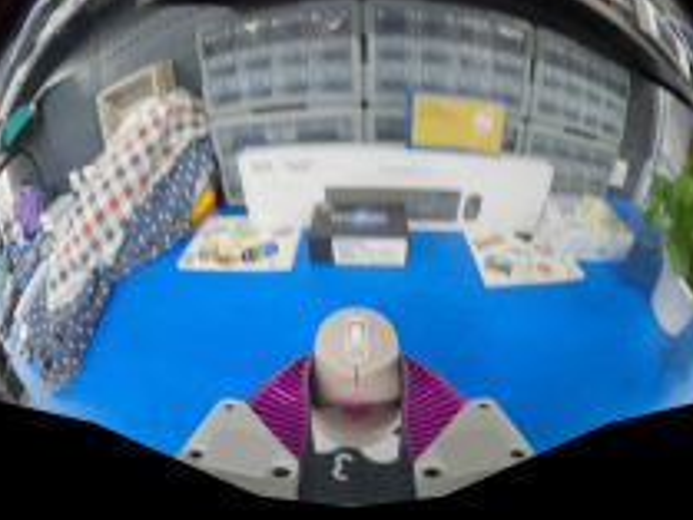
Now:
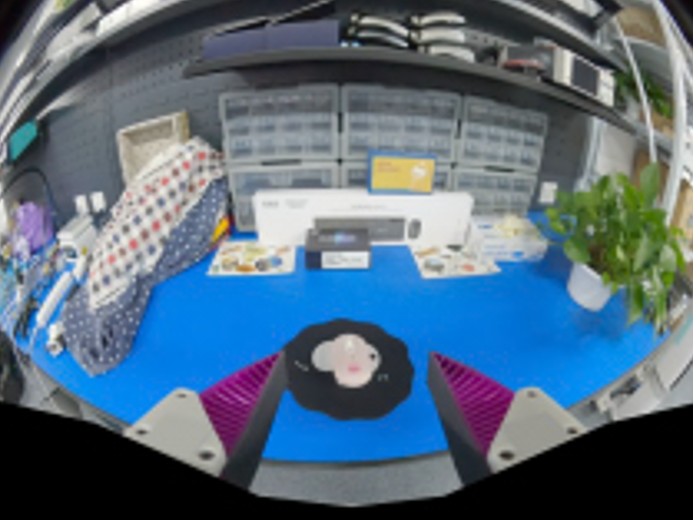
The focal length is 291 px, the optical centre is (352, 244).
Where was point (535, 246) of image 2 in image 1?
[620, 243]
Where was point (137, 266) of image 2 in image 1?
[94, 257]
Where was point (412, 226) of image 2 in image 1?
[470, 203]
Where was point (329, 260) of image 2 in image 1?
[345, 251]
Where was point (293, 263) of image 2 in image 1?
[293, 253]
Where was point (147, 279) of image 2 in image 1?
[107, 273]
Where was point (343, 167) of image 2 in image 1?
[369, 113]
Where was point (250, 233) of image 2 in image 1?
[241, 208]
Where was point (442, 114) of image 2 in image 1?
[510, 46]
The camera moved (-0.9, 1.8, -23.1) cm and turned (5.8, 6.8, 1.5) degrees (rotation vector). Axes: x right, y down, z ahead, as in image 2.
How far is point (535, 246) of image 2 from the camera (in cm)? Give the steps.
In image 1: (620, 243)
Lens distortion: too large to triangulate
Depth by eye ≈ 66.6 cm
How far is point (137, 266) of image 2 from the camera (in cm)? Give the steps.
In image 1: (94, 257)
Lens distortion: too large to triangulate
Depth by eye ≈ 53.1 cm
